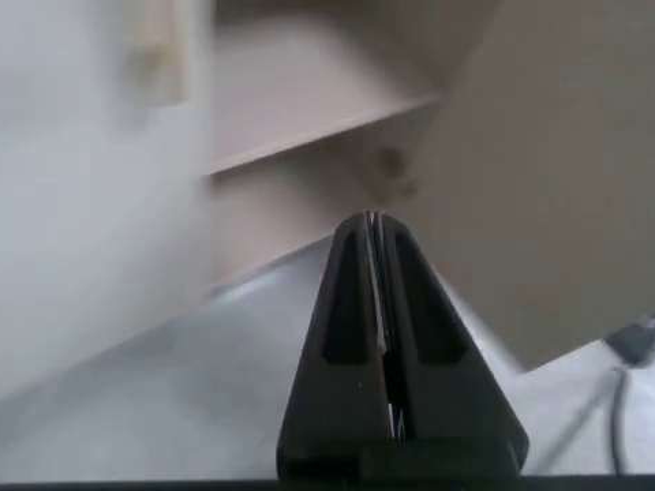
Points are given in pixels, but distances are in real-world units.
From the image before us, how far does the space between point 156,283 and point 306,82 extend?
1.041 feet

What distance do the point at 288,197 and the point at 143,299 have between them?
317 millimetres

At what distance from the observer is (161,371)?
70.1cm

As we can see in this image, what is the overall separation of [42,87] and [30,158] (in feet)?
0.192

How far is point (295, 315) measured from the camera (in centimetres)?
80.9

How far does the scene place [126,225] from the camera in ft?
1.422

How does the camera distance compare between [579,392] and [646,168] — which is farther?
[579,392]

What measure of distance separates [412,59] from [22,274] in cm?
54.1

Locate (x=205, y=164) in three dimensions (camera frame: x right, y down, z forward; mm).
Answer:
(-119, -79, 438)

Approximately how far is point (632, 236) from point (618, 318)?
128 mm

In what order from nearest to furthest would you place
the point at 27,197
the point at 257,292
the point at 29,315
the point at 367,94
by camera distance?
the point at 27,197 → the point at 29,315 → the point at 367,94 → the point at 257,292

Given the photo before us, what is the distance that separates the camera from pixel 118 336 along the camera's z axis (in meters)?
0.604

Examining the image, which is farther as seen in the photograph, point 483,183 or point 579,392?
point 579,392

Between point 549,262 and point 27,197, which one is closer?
point 27,197

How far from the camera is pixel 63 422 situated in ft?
2.073

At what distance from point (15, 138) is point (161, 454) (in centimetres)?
51.5

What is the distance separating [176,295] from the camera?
613 mm

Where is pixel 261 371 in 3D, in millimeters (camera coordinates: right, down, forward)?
(-110, 210, 743)

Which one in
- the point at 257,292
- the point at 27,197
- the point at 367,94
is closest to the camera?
the point at 27,197

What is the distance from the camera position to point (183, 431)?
0.667 metres

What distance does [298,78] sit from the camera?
22.91 inches

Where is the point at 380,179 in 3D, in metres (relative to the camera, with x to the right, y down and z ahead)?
(0.091, -0.115, 0.780)

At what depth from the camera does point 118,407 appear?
0.659 m
